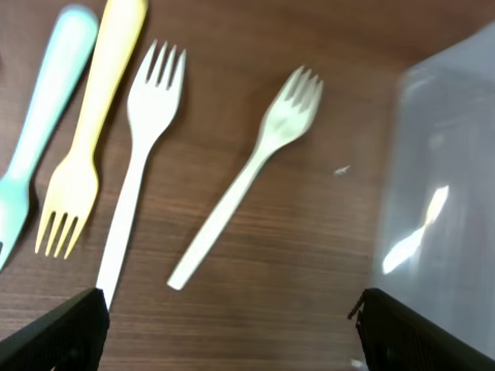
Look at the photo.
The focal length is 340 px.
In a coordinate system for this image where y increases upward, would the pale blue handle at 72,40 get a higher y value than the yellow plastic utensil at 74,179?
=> Yes.
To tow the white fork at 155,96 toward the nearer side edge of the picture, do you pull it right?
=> No.
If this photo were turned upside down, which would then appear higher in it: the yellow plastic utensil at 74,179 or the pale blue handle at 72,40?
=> The yellow plastic utensil.
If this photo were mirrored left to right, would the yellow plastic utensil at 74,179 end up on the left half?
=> No.
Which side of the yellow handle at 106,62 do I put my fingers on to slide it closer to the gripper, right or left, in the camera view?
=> Left.
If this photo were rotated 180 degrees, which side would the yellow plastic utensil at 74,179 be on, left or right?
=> Right.
